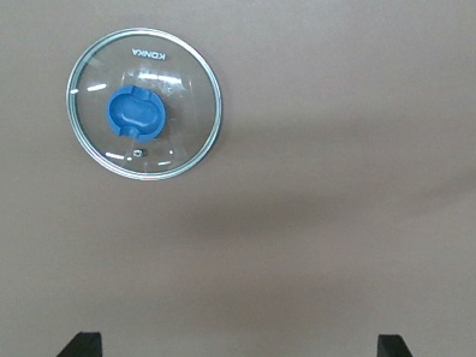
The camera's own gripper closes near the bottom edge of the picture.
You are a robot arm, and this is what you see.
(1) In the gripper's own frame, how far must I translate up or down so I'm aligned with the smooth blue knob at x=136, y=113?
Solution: Up: 3.5 in
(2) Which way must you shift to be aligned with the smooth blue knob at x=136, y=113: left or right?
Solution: Left
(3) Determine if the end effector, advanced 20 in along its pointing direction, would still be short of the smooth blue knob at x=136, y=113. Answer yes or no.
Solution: No
